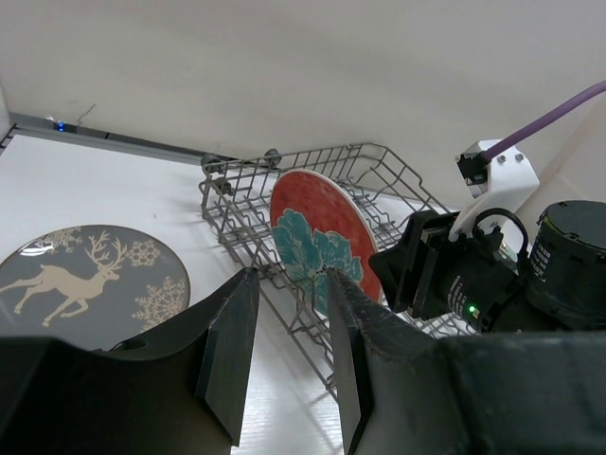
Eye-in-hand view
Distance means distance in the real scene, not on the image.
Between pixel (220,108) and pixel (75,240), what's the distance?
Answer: The distance from pixel (220,108) to pixel (75,240) is 13.3 in.
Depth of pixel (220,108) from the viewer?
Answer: The estimated depth of pixel (220,108) from the camera is 26.4 in.
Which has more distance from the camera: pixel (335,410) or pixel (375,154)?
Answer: From the camera's viewpoint, the farther of pixel (375,154) and pixel (335,410) is pixel (375,154).
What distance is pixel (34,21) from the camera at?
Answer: In this image, the depth of pixel (34,21) is roughly 20.9 in.
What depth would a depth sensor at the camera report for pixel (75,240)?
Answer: Looking through the camera, pixel (75,240) is about 18.6 in away.
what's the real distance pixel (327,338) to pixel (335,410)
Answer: Going straight from pixel (327,338) to pixel (335,410) covers 3.6 in.
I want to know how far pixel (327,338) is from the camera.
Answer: The depth at pixel (327,338) is 19.6 in.
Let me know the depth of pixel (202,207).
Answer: The estimated depth of pixel (202,207) from the camera is 23.4 in.
